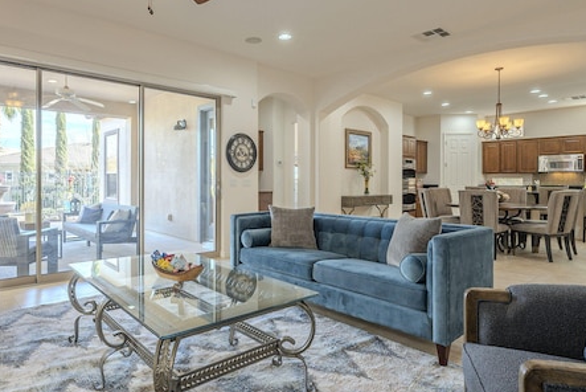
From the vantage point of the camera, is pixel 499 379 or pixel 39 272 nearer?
pixel 499 379

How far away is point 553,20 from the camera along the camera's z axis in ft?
14.2

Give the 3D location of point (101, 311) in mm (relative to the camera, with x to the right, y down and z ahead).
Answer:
(-1098, 660, 2084)

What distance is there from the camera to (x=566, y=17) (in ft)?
14.1

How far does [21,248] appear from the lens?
12.5 ft

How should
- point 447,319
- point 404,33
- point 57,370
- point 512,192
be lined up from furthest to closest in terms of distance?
point 512,192 > point 404,33 > point 447,319 > point 57,370

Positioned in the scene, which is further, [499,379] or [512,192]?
[512,192]

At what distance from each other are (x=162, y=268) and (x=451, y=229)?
7.36 feet

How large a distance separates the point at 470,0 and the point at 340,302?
10.6 feet

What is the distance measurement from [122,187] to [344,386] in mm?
3883

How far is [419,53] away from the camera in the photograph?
5.31 metres

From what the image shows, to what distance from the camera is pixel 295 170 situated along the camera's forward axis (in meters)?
7.54

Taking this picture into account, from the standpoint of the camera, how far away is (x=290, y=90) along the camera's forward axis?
636cm

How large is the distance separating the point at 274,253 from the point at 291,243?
329mm

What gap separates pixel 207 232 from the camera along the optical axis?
19.5 ft

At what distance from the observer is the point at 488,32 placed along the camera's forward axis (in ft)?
15.4

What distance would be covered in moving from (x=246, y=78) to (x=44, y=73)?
2693mm

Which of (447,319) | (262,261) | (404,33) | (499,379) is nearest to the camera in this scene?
(499,379)

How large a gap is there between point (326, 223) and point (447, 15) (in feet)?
8.57

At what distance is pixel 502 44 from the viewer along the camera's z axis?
183 inches

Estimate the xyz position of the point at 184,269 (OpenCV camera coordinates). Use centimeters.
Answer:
(-70, 47, 239)

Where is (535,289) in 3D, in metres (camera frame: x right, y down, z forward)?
(0.96, 0.37, 1.67)
